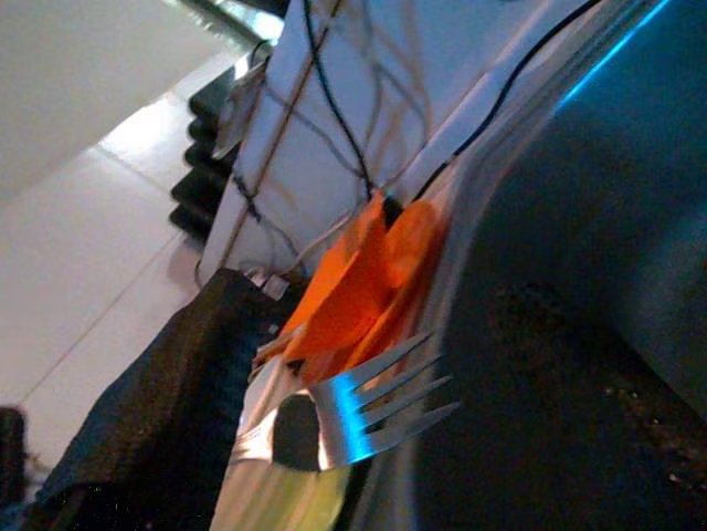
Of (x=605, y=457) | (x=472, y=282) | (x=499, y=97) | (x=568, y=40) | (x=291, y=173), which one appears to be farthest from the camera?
(x=291, y=173)

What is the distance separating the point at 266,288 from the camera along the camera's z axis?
77.8cm

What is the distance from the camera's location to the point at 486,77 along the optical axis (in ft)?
1.479

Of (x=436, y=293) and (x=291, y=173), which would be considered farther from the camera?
(x=291, y=173)

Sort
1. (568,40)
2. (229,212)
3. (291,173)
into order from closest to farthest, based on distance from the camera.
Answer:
(568,40), (291,173), (229,212)

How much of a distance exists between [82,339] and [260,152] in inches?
21.19

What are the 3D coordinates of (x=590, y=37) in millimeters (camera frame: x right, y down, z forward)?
(186, -172, 343)

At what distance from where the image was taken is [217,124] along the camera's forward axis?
68.3 cm

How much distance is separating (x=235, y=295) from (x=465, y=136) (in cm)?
45.6

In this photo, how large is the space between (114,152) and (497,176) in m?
0.972

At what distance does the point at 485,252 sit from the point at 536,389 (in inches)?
10.72

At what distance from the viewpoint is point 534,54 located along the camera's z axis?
1.352 feet

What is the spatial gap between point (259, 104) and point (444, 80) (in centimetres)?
23.3

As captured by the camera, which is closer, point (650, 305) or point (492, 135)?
point (650, 305)

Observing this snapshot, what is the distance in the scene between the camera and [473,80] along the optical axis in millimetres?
464

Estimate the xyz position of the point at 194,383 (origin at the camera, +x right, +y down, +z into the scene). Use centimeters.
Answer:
(-2.4, 1.9, 6.6)

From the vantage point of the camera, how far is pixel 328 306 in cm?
36.9

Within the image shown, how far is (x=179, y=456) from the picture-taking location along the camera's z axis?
2.39 inches

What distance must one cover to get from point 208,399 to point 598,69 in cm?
36.4

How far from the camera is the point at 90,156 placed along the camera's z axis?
0.998 meters

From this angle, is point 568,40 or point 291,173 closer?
point 568,40

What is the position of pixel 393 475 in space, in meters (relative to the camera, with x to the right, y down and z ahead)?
(0.021, 0.118, 0.235)

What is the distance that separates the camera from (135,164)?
1041mm
